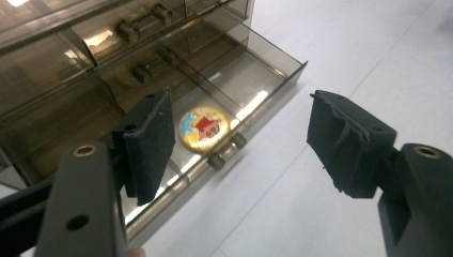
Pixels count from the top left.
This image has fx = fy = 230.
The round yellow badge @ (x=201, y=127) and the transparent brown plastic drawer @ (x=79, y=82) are 0.094m apart.
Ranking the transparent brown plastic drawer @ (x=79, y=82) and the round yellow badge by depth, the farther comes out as the round yellow badge.
